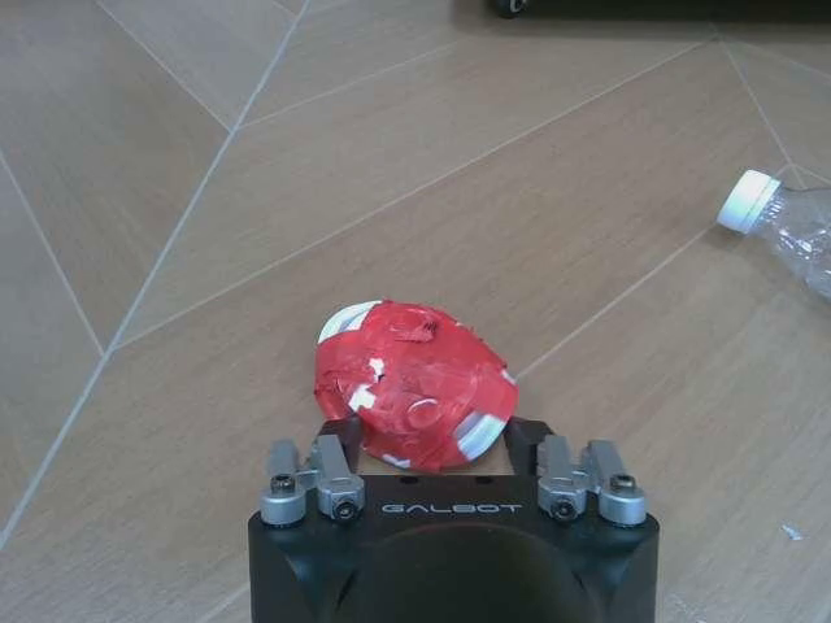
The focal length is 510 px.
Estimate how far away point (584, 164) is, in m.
0.35
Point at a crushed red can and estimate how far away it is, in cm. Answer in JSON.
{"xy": [413, 386], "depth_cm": 19.1}
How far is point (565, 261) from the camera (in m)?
0.30
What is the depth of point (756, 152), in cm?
36.0
